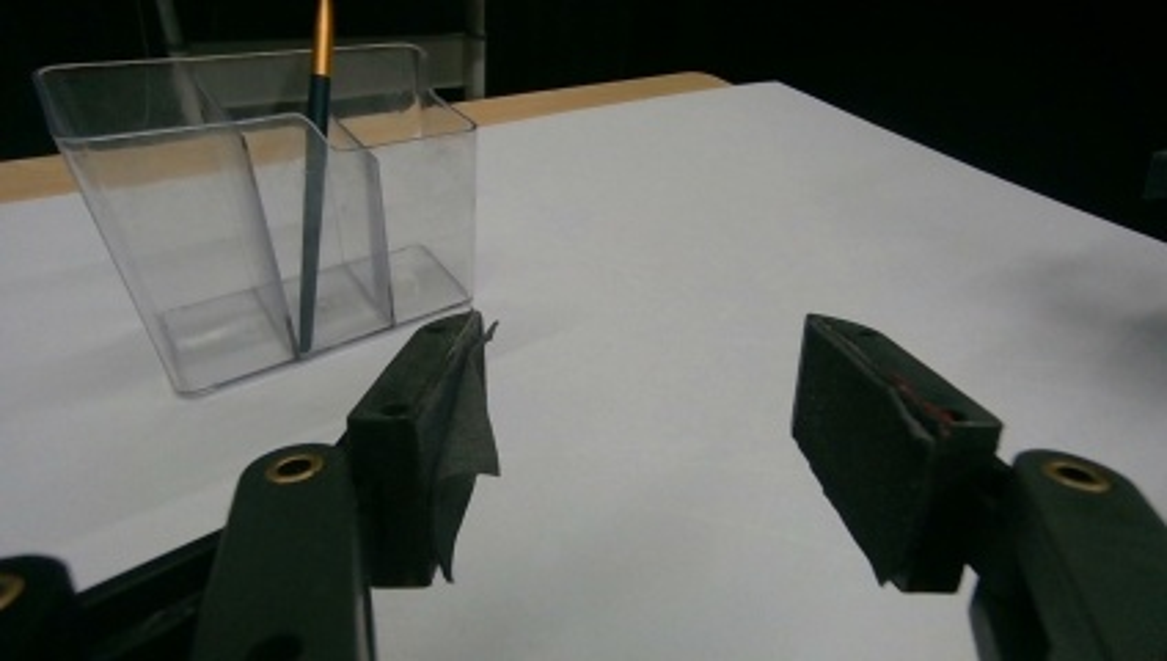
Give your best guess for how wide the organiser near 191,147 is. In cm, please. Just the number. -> 13.0
